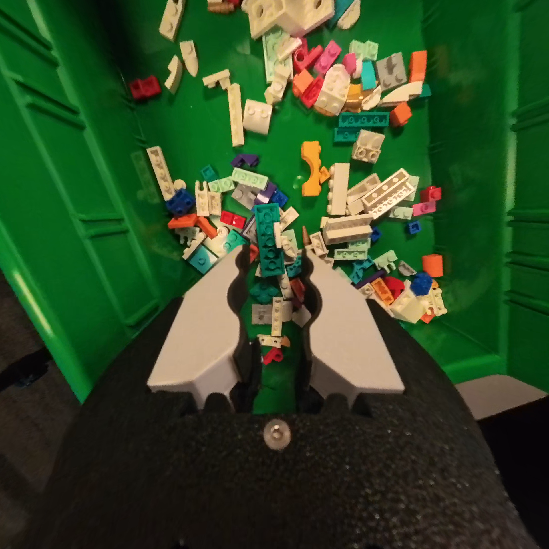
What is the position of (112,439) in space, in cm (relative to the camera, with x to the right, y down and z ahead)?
(-3.7, 3.7, 5.2)

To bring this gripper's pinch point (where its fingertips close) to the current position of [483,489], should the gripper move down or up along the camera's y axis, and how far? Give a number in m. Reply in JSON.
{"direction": "down", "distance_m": 0.058}

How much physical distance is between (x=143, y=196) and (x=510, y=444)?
17.19 inches

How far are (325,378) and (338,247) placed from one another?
0.400ft

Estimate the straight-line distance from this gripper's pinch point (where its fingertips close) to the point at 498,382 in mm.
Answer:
248

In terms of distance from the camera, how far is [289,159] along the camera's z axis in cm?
15.4

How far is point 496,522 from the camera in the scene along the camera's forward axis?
41 mm

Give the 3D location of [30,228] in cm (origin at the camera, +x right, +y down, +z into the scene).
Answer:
(-7.7, -1.5, 7.2)

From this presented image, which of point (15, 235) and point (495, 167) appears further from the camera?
point (495, 167)

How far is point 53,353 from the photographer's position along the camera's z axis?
76mm

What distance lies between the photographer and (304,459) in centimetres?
4.6

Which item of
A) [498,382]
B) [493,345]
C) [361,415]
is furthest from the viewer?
[498,382]

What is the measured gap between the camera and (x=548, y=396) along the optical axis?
0.712 ft

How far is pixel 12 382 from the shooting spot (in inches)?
14.84

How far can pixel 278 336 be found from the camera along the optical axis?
18.6cm

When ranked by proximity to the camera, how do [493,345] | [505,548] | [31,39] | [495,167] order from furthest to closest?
[493,345]
[495,167]
[31,39]
[505,548]

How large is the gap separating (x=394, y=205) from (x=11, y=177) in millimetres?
183

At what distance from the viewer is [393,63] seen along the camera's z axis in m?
0.136

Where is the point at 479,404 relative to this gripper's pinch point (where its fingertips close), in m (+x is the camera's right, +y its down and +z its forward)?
(0.197, 0.140, 0.070)

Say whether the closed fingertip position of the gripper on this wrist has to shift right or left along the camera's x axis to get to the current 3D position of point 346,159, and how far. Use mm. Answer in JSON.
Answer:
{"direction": "right", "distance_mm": 49}

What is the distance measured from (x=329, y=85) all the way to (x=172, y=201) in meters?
0.118

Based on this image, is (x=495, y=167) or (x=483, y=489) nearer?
(x=483, y=489)

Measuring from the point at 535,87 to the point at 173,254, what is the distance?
0.650 feet

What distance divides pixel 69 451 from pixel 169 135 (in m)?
0.162

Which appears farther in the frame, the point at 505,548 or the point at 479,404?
the point at 479,404

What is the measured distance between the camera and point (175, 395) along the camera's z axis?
0.060 m

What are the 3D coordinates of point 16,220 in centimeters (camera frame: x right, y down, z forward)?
(-7.7, -1.6, 6.9)
